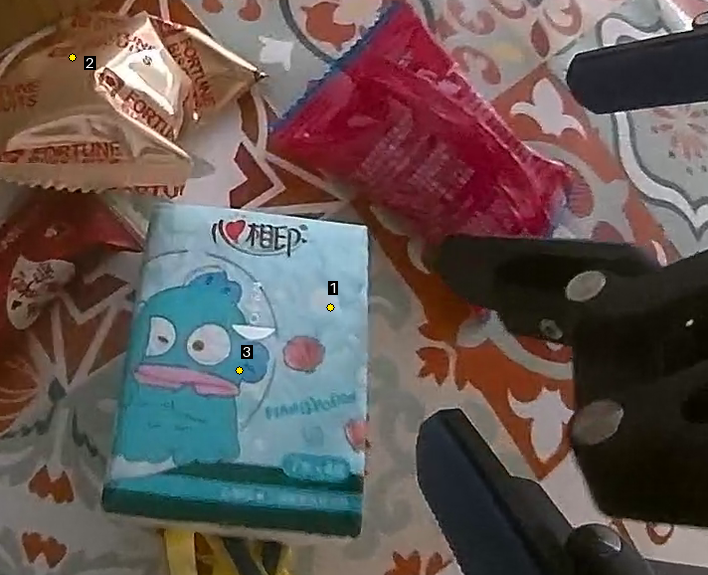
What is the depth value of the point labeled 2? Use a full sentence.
The z-distance from the camera to the point labeled 2 is 11.9 centimetres.
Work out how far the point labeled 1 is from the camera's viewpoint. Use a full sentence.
From the lens, the point labeled 1 is about 13.3 centimetres away.
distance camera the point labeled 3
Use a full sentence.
Along the camera's viewing axis, the point labeled 3 is 12.1 centimetres out.
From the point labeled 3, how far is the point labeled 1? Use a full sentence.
Measured in 3D, the distance from the point labeled 3 to the point labeled 1 is 2.5 centimetres.
